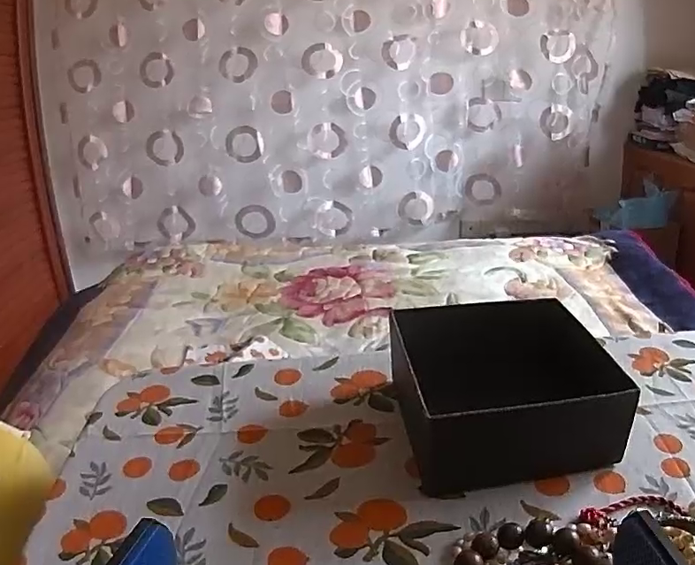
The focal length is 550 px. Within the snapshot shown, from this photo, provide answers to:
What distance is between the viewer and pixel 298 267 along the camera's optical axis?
1.41m

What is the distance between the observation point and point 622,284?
4.051 ft

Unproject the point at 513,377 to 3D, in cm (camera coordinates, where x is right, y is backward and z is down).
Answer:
(12.2, -38.3, 6.9)

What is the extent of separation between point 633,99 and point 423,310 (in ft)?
7.28

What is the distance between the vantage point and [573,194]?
7.181 ft

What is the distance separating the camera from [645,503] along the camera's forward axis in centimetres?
26.0

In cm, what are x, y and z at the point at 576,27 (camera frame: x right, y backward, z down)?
(90.6, -193.7, -109.2)

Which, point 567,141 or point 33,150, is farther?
point 567,141

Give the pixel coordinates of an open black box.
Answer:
(512, 393)

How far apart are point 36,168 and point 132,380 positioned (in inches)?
38.42

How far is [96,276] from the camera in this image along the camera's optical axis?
2.22 meters

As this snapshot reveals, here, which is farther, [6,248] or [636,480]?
[6,248]

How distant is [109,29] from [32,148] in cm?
105.3

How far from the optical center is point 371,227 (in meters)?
2.25

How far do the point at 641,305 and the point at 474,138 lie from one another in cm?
119.1

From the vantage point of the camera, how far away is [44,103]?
1.94 meters

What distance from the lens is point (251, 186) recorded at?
2157mm

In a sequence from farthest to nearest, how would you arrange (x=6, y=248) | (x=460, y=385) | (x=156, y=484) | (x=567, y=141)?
(x=567, y=141) > (x=6, y=248) > (x=460, y=385) > (x=156, y=484)
